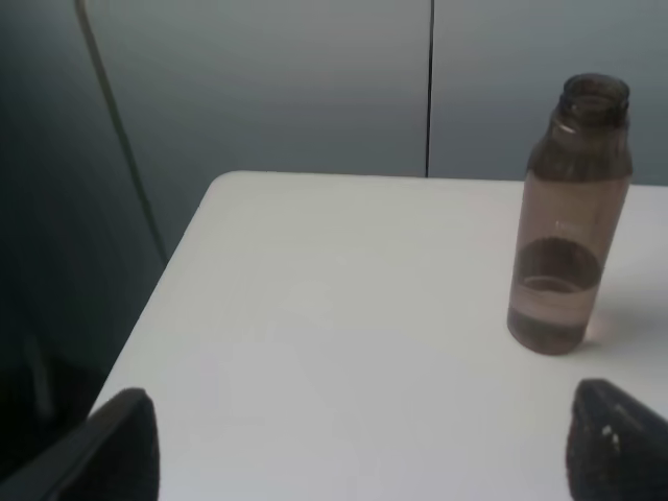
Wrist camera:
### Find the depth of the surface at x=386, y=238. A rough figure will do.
Roughly 0.62 m.

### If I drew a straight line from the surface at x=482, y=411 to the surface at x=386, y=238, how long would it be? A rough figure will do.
Roughly 0.21 m.

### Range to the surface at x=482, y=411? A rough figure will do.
Roughly 0.46 m.

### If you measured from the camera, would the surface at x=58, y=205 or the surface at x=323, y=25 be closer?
The surface at x=323, y=25.

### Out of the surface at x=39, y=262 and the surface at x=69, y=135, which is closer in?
The surface at x=69, y=135.

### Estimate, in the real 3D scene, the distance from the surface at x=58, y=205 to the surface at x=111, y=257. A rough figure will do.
Roughly 0.13 m.

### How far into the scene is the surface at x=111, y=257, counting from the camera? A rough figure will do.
Roughly 1.14 m.

